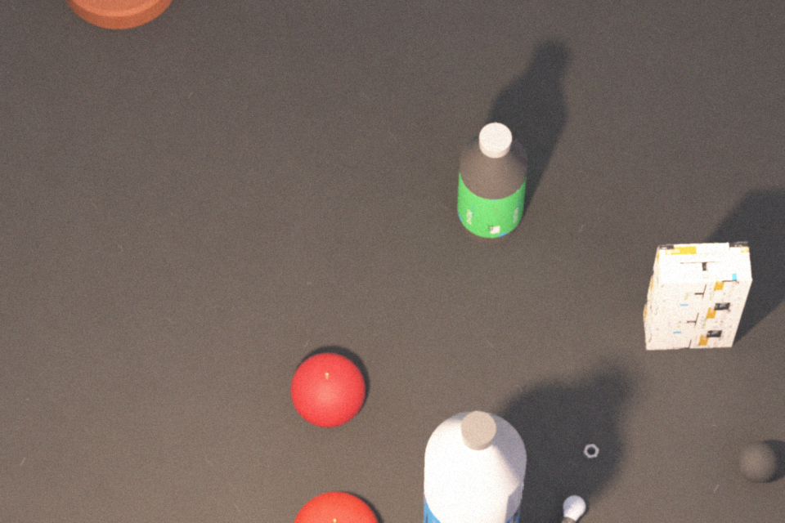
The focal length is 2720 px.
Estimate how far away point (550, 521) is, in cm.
258.7
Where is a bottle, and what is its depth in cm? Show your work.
Position in the image: (473, 471)
Endpoints: (425, 467), (525, 467)
Size in pixels = 525 - 425 = 100 px
True size ≈ 8.6 cm
Distance = focal length × true size / size in pixels = 2720 × 8.6 / 100 = 233.9 cm
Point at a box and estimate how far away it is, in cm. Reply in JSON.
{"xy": [697, 295], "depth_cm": 253.1}
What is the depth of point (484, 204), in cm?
261.7
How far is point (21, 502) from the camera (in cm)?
259.6
